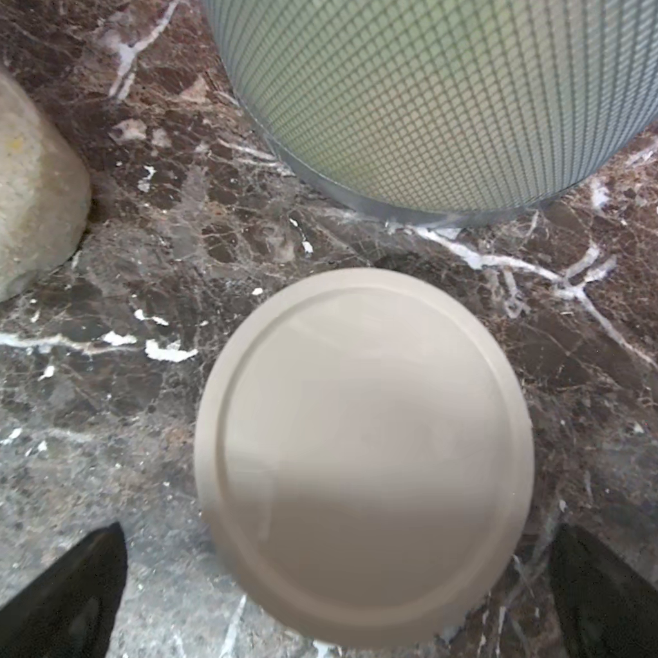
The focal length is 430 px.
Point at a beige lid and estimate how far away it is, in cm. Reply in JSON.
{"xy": [363, 442], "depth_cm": 10.1}
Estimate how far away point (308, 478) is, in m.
0.10
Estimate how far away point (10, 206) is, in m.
0.15
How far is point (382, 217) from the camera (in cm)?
19.5
